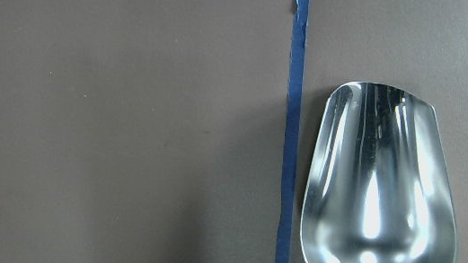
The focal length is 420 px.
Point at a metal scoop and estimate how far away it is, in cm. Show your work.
Position in the image: (378, 224)
Endpoints: (307, 187), (448, 187)
Apparent span = 448 − 307 = 141 px
Actual span ≈ 9.3 cm
Distance from the camera = focal length × actual span ÷ apparent span = 420 × 9.3 ÷ 141 = 27.7 cm
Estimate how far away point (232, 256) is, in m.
0.32
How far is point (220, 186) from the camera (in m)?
0.31
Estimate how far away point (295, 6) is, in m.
0.30
